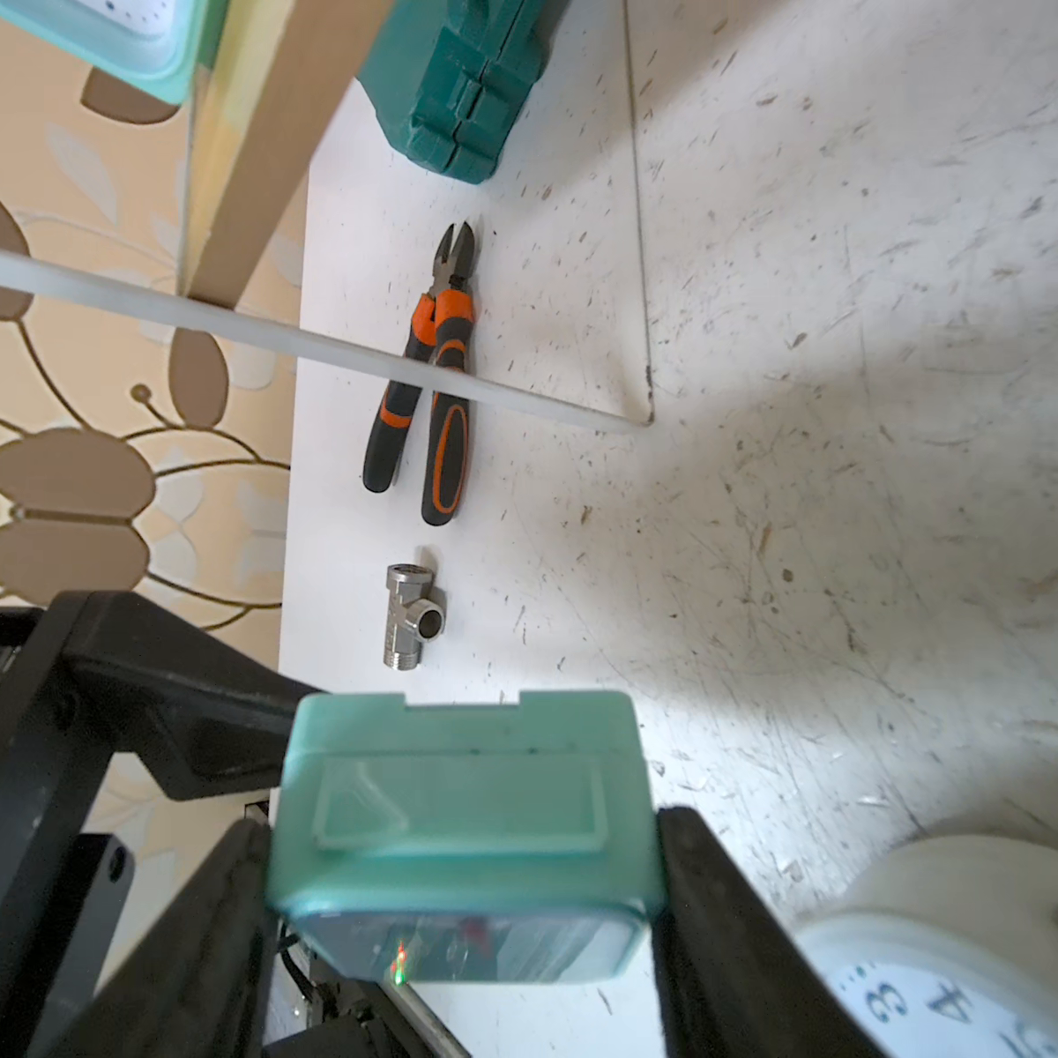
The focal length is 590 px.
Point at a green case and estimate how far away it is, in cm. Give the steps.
Location: (465, 857)
Endpoints: (274, 837), (655, 837)
Apparent size = 655 - 274 = 381 px
True size ≈ 5.4 cm
Depth = focal length * true size / apparent size = 590 * 5.4 / 381 = 8.4 cm
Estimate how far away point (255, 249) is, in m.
0.13
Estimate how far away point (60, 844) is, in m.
0.13
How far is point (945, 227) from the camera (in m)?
0.15
